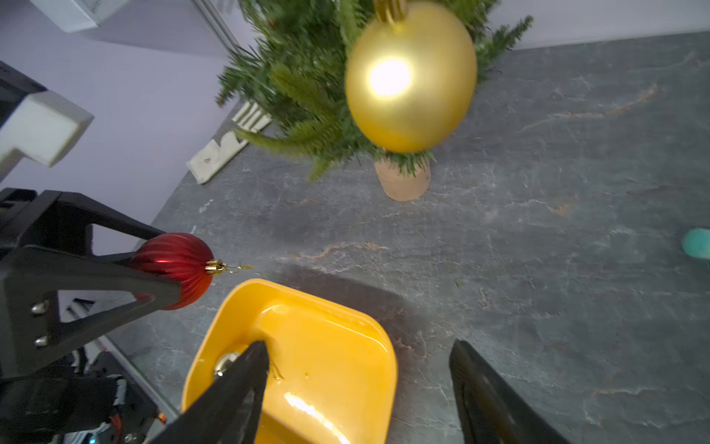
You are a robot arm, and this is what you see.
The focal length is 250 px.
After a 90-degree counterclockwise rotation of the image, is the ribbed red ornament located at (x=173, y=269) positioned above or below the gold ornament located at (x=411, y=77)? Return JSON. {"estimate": "below"}
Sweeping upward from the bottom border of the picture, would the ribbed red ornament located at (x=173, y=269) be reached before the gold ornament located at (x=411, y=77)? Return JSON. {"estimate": "yes"}
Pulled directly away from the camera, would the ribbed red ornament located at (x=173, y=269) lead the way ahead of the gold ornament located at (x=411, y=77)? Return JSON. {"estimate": "yes"}
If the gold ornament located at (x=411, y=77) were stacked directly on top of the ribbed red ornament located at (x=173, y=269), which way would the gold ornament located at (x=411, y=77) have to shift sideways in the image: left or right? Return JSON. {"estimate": "left"}
